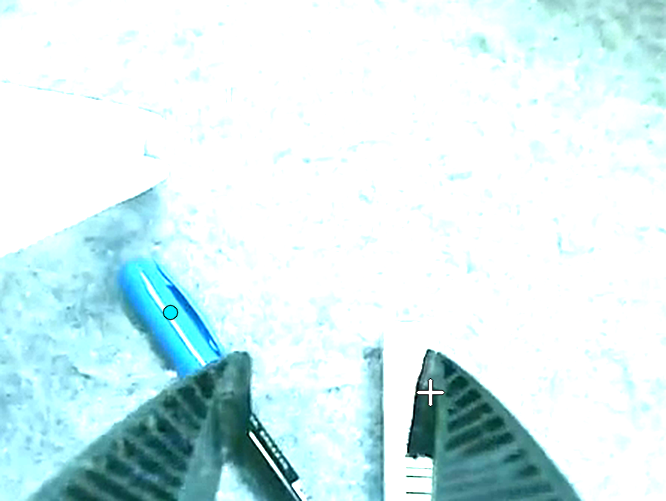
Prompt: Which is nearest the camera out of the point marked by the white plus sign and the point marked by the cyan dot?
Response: The point marked by the white plus sign

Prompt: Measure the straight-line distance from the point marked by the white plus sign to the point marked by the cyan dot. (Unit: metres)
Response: Around 0.099m

